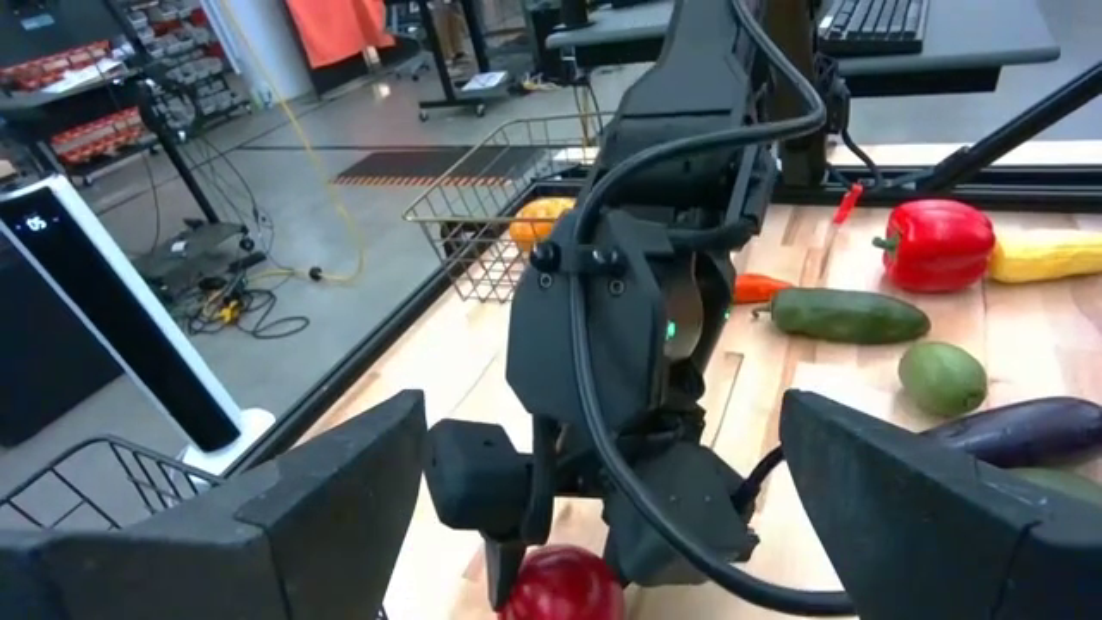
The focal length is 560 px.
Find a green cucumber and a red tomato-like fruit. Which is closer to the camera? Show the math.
Green cucumber: at (854, 317), depth ≈ 46.7 cm
Red tomato-like fruit: at (569, 588), depth ≈ 29.0 cm
Compare the depths: 29.0 < 46.7
Closer to the camera: red tomato-like fruit
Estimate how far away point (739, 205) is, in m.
0.228
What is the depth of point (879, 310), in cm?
46.2
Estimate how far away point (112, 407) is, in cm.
213.0
